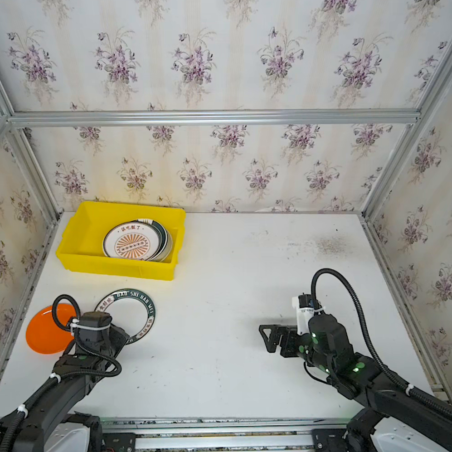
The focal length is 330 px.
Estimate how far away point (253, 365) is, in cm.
87.8
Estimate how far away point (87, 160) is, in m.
1.138
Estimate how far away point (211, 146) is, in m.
1.112
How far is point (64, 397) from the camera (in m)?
0.534
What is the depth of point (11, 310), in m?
1.001
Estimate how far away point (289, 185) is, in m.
1.218
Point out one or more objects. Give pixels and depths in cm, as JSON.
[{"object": "green red ringed plate", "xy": [164, 249], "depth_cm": 106.7}, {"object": "orange sunburst pattern plate", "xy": [133, 240], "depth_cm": 108.0}, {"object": "yellow plastic bin", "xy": [85, 233], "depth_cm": 116.7}, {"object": "aluminium base rail", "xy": [162, 449], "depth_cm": 75.5}]
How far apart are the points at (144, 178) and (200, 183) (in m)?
0.203
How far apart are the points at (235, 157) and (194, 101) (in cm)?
23.5
